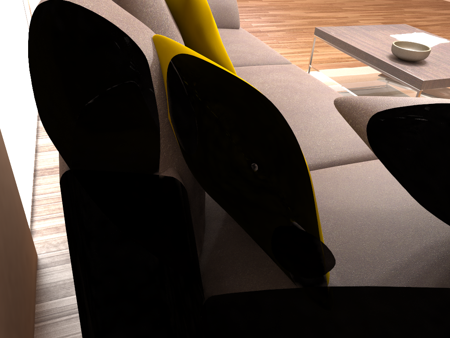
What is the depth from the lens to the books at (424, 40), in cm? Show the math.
Edges: (390, 35), (449, 41)
Actual size across the view ≈ 42.8 cm
Size in pixels = sqrt((449 - 390)^2 + (41 - 35)^2) = 59 px
Focal length ≈ 390 px
Depth = focal length * actual size / size in pixels = 390 * 42.8 / 59 = 282.9 cm
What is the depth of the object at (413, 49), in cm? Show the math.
Edges: (391, 48), (429, 54)
Actual size across the view ≈ 23.4 cm
Size in pixels = sqrt((429 - 391)^2 + (54 - 48)^2) = 38 px
Depth = focal length * actual size / size in pixels = 390 * 23.4 / 38 = 240.2 cm
